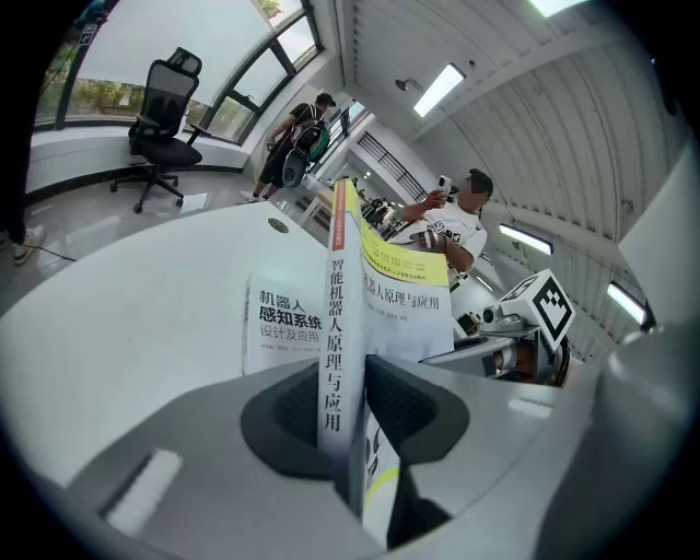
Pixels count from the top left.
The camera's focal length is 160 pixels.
1. camera to the book at pixel (407, 312) distance pls
0.15 m
2. Tell me the distance from the camera to the spot at pixel (231, 165).
1.96 m
3. depth of the spot at pixel (349, 412)
0.07 m
4. How far from the camera would you say the spot at pixel (289, 178) is?
1.70 m
5. Tell me which of the spot at pixel (232, 161) and the spot at pixel (246, 176) sits nearer to the lens.
The spot at pixel (232, 161)
6. Checking: how far is the spot at pixel (469, 149) from my camera right now?
1.92 m
7. Find the distance between the spot at pixel (304, 314) and the camera.
0.23 m
8. What is the Euclidean distance between the book at pixel (407, 312) and the spot at pixel (469, 149)?
3.39 m
